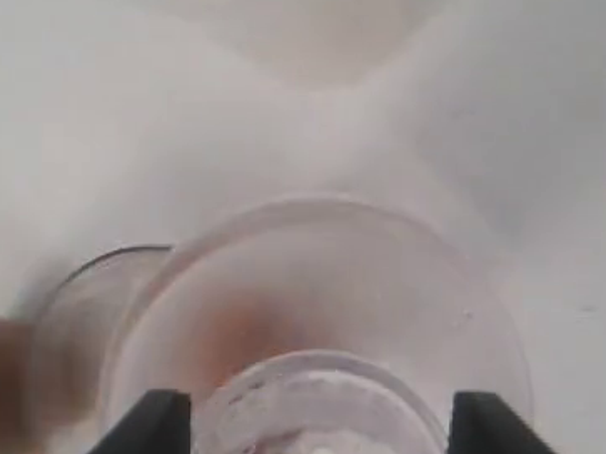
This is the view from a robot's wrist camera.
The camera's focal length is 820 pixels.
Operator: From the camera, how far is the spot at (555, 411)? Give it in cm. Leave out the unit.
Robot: 35.3
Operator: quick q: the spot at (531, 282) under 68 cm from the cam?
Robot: Yep.
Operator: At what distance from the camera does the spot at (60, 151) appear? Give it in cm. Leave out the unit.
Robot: 42.9
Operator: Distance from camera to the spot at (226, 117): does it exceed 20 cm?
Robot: Yep.
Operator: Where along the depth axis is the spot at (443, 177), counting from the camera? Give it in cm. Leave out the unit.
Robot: 37.0
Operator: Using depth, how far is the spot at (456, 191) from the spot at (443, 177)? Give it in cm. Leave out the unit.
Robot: 0.9
